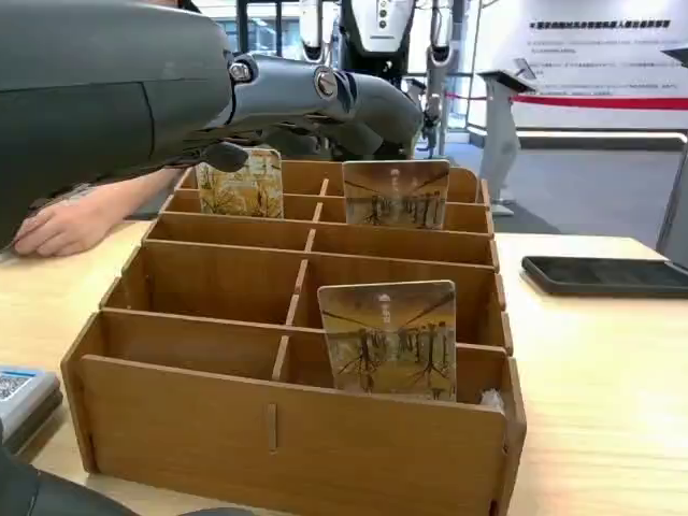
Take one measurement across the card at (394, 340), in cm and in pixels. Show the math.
Actual size ~ 5.1 cm
Opposite edges: (327, 340), (455, 340)
Size in pixels = 455 - 327 = 128 px
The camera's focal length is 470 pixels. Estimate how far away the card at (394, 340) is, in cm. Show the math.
Distance from the camera = focal length * actual size / size in pixels = 470 * 5.1 / 128 = 18.7 cm
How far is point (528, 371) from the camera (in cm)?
31.6
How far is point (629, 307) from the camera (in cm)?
40.6
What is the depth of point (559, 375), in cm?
31.3
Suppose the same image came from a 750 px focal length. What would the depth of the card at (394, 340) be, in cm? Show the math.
Distance from the camera = focal length * actual size / size in pixels = 750 * 5.1 / 128 = 29.9 cm
